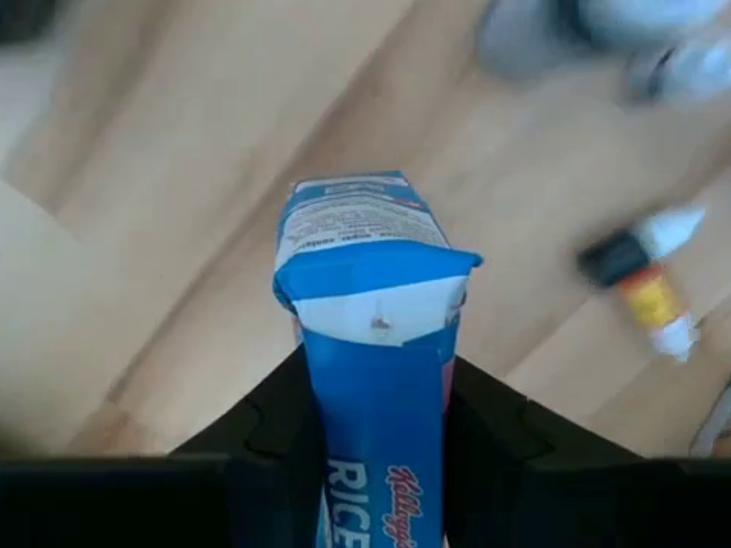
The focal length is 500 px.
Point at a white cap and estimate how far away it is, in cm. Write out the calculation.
Position in the image: (666, 230)
Endpoints: (663, 212), (684, 244)
Size in the image = √((684 - 663)² + (244 - 212)²) = 38 px
Physical size ≈ 1.5 cm
Distance from the camera = focal length × physical size / size in the image = 500 × 1.5 / 38 = 19.7 cm
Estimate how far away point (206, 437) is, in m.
0.064
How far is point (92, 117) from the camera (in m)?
0.198
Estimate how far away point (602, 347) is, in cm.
22.5
